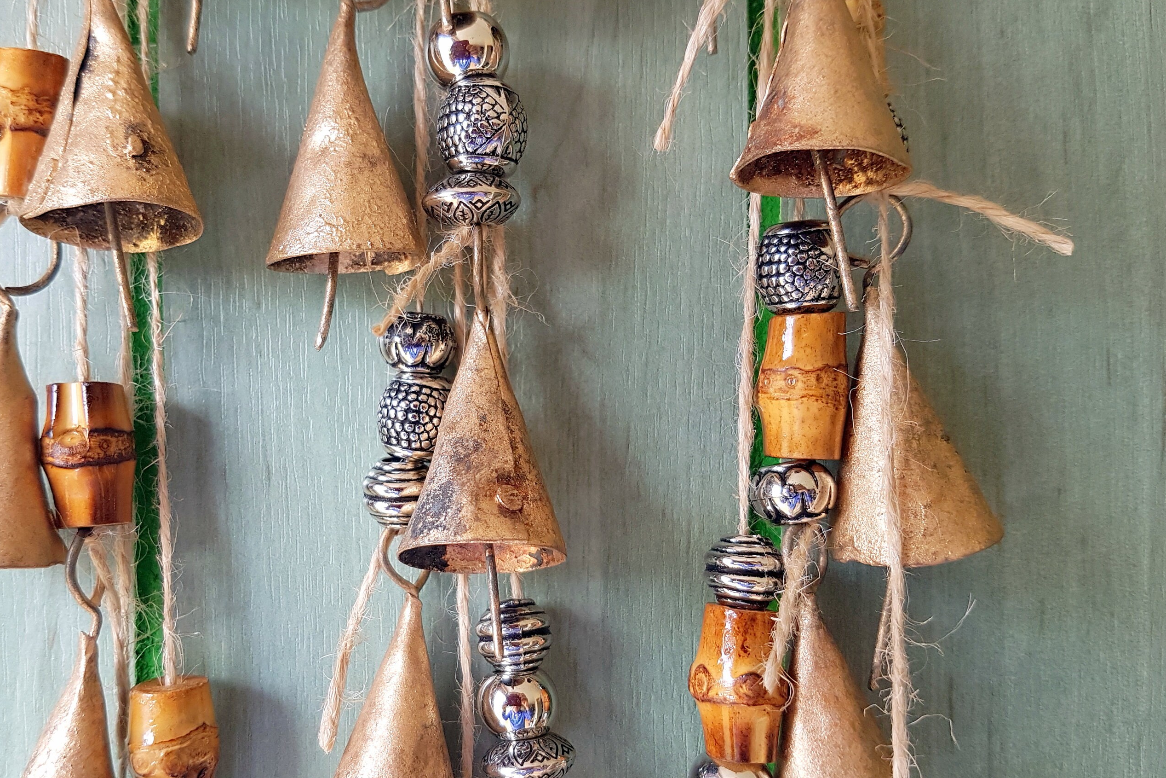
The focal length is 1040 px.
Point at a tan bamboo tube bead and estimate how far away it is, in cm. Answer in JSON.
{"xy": [737, 687], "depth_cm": 17.4}
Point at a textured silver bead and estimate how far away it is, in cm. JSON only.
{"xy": [472, 200], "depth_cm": 17.2}
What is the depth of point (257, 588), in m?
0.195
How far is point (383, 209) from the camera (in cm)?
17.4
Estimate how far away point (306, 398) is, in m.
0.195
